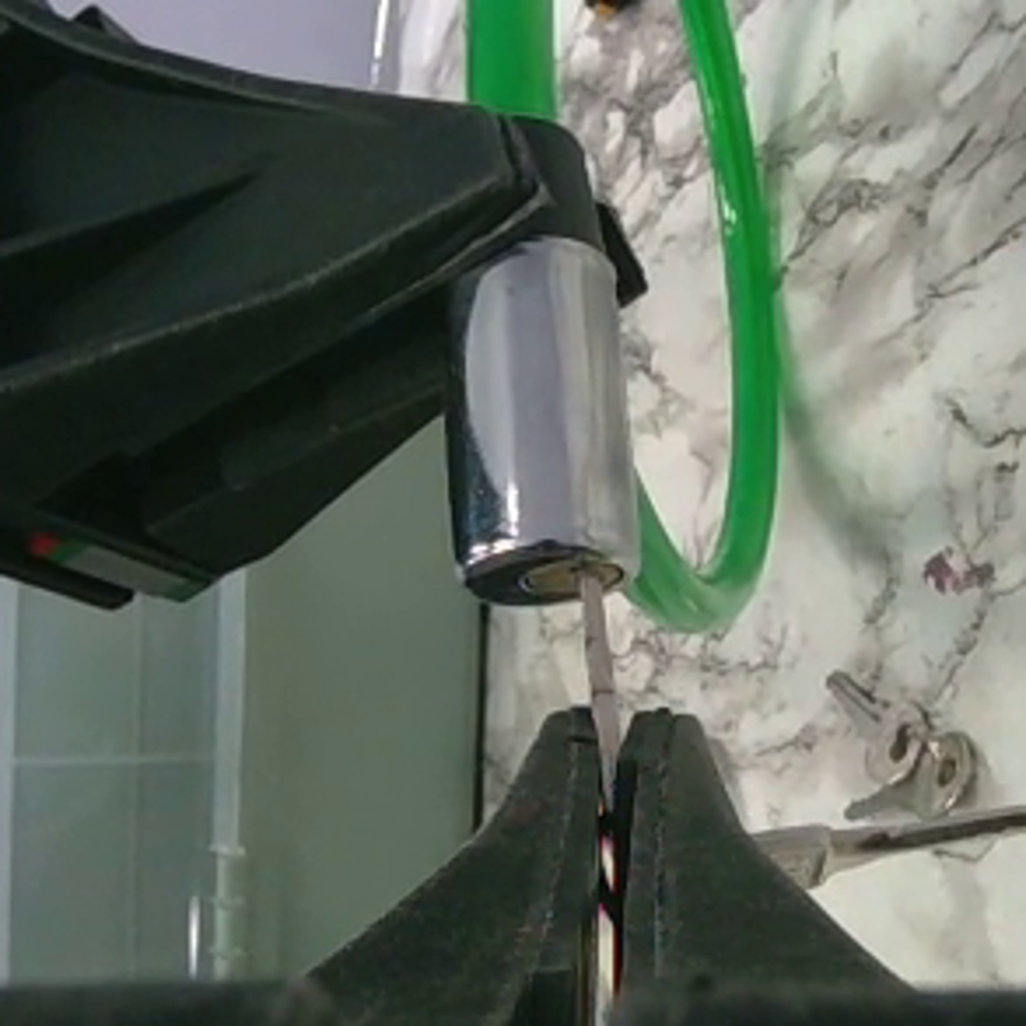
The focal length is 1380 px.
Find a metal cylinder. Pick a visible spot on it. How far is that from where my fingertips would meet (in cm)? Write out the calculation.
Where the fingertips would meet: pixel (639, 750), depth ~ 14.9 cm
Metal cylinder: pixel (537, 400), depth ~ 15.7 cm
Ahead = object depth - fingertip depth = 15.7 - 14.9 = 0.8 cm
Right of the fingertips ~ -1.2 cm
Down from the fingertips ~ -3.9 cm
Straight-line distance = sqrt(ahead**2 + right**2 + down**2) = sqrt(0.8**2 + (-1.2)**2 + (-3.9)**2) = 4.2 cm
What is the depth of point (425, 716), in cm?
59.2
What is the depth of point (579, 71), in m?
0.52
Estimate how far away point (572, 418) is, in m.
0.16
